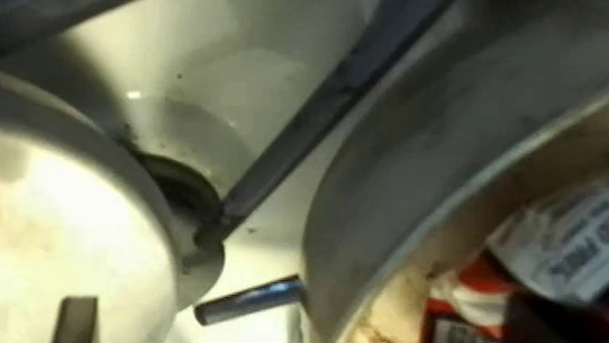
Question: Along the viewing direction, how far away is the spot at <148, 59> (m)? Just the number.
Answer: 0.213

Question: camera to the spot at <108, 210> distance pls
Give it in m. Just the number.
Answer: 0.149

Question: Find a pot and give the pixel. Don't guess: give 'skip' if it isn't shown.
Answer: <394, 167>

